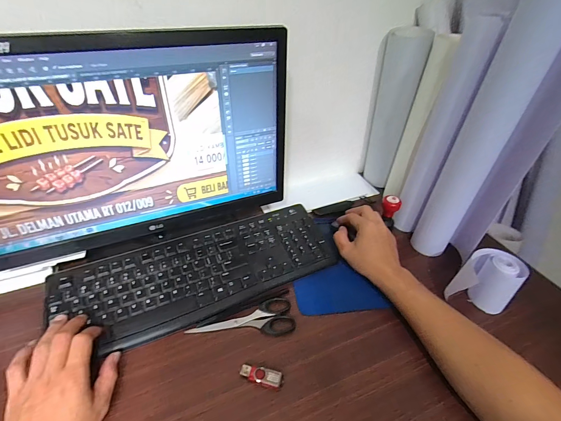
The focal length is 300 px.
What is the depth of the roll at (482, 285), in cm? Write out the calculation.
Opposite edges: (443, 295), (529, 270)
Real size: about 13.9 cm
Size in pixels = sqrt((529 - 443)^2 + (295 - 270)^2) = 90 px
Distance = focal length * real size / size in pixels = 300 * 13.9 / 90 = 46.3 cm
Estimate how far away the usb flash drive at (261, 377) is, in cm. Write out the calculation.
Opposite edges: (239, 370), (282, 382)
Real size: about 5.7 cm
Size in pixels = sqrt((282 - 239)^2 + (382 - 370)^2) = 45 px
Distance = focal length * real size / size in pixels = 300 * 5.7 / 45 = 38.0 cm
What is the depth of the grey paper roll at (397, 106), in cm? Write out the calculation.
Opposite edges: (413, 26), (366, 180)
Real size: about 34.3 cm
Size in pixels = sqrt((413 - 366)^2 + (180 - 26)^2) = 161 px
Distance = focal length * real size / size in pixels = 300 * 34.3 / 161 = 63.9 cm
